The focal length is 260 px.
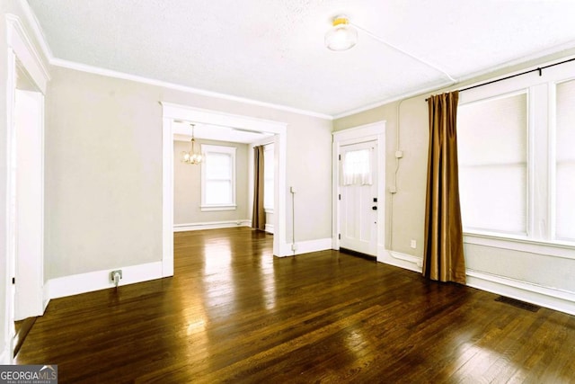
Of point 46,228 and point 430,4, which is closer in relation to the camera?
point 430,4

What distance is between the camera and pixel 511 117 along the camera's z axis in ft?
10.2

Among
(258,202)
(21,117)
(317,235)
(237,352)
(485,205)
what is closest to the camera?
(237,352)

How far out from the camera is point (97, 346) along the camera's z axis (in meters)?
2.07

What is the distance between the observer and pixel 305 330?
2311 millimetres

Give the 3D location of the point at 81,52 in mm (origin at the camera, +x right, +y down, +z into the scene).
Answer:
(-2268, -1532, 2865)

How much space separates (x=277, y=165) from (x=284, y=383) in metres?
3.66

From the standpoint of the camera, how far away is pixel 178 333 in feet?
7.43

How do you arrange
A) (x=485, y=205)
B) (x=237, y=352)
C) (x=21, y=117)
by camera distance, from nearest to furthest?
(x=237, y=352) < (x=21, y=117) < (x=485, y=205)

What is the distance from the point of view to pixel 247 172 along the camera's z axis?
8719mm

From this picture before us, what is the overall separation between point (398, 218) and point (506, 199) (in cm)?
141

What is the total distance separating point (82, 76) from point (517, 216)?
5.49 meters

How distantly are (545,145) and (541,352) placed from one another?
6.89ft

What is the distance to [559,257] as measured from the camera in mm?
2750

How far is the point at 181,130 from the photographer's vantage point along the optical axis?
667 centimetres

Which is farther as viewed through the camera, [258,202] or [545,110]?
[258,202]

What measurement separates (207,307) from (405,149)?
11.8 feet

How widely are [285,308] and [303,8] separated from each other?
9.17ft

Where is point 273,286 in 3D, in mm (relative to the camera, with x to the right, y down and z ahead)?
(-180, 1222, 3373)

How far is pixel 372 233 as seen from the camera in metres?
4.72

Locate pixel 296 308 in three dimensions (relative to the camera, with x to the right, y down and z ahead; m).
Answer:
(0.10, 1.23, 2.76)

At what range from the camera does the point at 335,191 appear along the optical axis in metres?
5.46

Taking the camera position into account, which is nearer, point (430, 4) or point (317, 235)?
point (430, 4)
